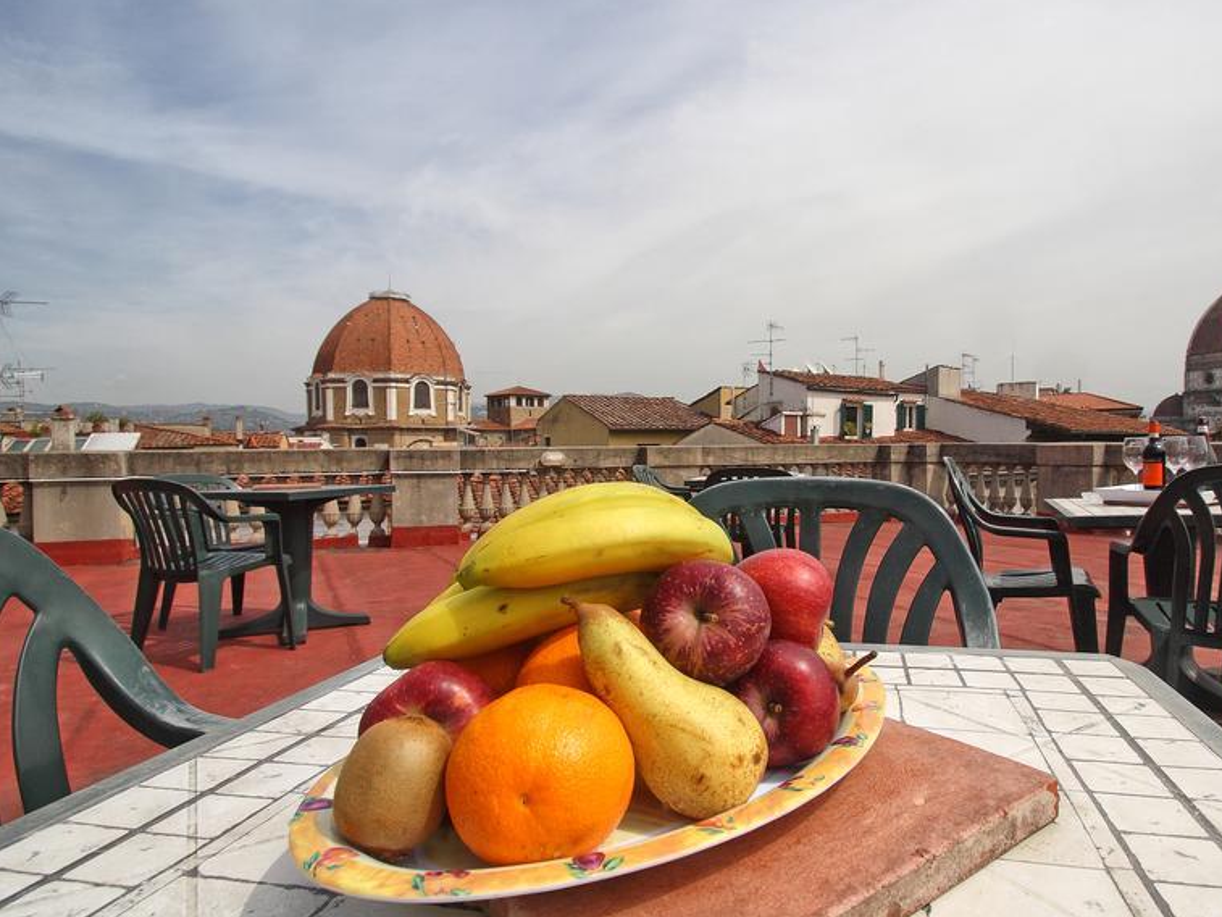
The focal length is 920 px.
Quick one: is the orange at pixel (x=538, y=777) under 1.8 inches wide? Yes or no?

No.

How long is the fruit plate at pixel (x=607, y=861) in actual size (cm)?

That's around 24.4 centimeters.

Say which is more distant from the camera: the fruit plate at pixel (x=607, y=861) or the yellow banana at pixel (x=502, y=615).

It would be the yellow banana.

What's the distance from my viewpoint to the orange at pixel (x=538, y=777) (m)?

I'd say 0.374 meters.

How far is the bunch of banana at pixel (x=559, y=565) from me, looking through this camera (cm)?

Approximately 46.3 centimeters.

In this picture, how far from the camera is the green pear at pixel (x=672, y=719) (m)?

0.412 meters, roughly.

